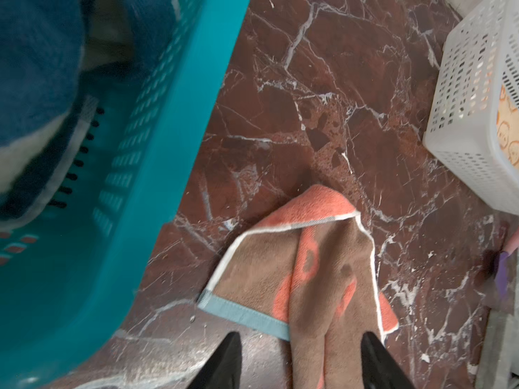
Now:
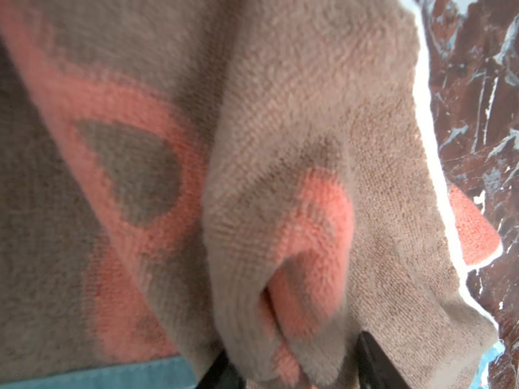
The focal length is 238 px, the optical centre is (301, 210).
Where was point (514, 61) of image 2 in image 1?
[386, 255]
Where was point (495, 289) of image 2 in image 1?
hidden
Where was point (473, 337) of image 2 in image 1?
hidden
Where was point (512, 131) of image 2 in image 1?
[389, 281]
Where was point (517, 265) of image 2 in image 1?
[403, 349]
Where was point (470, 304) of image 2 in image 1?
hidden
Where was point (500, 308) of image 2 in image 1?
hidden
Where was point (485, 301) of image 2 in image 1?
hidden
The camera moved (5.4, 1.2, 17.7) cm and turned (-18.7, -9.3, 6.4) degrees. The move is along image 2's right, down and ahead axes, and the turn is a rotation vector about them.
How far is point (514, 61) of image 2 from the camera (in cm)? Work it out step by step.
Match in image 1: (386, 255)
Lens distortion: small, but non-square pixels can throw off triangulation
Depth ≈ 12.8 cm
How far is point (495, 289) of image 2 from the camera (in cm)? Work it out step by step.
Match in image 1: hidden, so can't triangulate
Depth ≈ 18.3 cm
